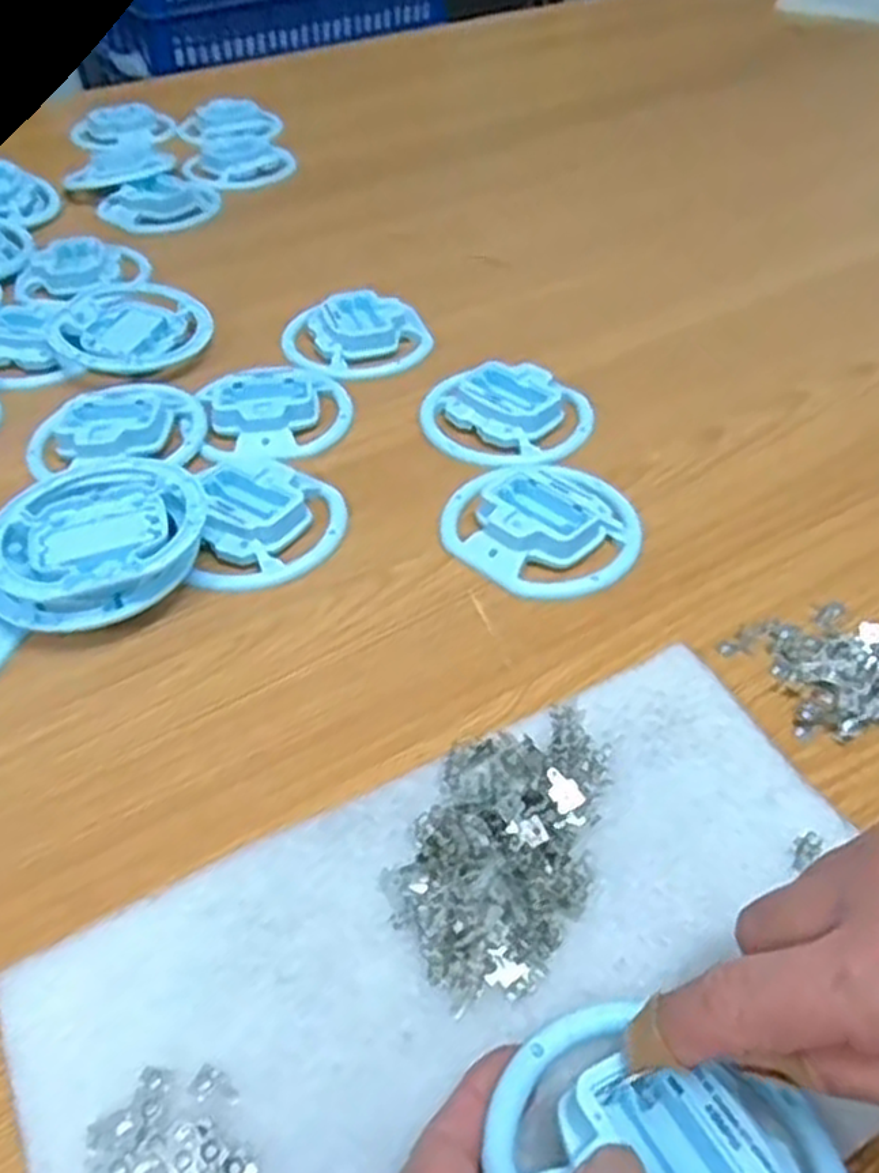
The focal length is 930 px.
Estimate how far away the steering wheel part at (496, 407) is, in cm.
57.0
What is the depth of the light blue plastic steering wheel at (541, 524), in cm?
49.6
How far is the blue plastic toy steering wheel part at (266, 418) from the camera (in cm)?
56.9
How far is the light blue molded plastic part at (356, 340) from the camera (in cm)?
63.9
